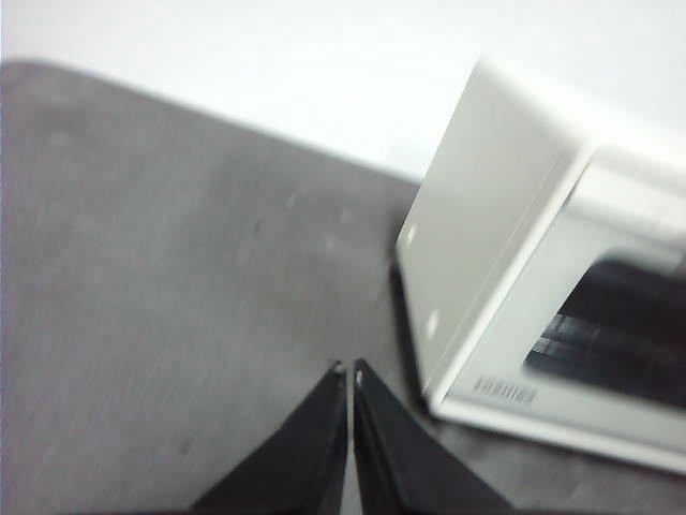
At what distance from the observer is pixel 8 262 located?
324 millimetres

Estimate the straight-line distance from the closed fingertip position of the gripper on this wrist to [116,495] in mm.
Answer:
170

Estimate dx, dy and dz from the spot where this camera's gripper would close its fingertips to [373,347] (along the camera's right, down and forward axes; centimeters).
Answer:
(1.6, 4.0, 25.4)

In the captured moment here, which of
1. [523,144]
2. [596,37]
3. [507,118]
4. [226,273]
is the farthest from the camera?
[596,37]

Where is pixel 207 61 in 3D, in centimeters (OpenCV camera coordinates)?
(-18.8, -25.8, 64.1)

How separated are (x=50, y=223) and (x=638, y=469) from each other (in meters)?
0.478

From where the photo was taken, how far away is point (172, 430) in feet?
0.860

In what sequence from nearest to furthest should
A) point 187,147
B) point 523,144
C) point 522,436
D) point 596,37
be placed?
1. point 523,144
2. point 522,436
3. point 187,147
4. point 596,37

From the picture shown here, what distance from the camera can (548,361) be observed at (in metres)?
0.290

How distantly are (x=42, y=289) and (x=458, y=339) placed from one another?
0.265m

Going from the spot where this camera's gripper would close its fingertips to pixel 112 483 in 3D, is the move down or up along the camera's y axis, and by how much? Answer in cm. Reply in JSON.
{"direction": "down", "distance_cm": 7.6}

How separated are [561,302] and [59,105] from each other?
21.89 inches

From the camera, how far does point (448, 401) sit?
30.4 centimetres

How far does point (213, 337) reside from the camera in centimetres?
32.9

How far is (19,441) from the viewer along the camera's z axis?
0.230 meters

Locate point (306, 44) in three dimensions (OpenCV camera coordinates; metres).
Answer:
(-0.058, -0.276, 0.632)

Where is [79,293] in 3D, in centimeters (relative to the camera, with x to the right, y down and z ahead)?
(-17.8, 2.3, 32.2)

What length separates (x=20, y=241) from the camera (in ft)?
1.127

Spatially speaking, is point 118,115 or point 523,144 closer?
point 523,144

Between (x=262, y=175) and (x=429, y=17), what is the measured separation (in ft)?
0.959

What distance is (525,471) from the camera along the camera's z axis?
12.80 inches

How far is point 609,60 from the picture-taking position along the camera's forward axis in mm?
648

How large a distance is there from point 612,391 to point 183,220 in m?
0.359

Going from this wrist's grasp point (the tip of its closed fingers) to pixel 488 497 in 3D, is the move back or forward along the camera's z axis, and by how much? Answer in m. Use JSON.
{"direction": "back", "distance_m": 0.056}

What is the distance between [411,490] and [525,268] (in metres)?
0.204

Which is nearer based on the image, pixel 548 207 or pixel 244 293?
pixel 548 207

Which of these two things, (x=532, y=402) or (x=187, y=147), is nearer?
(x=532, y=402)
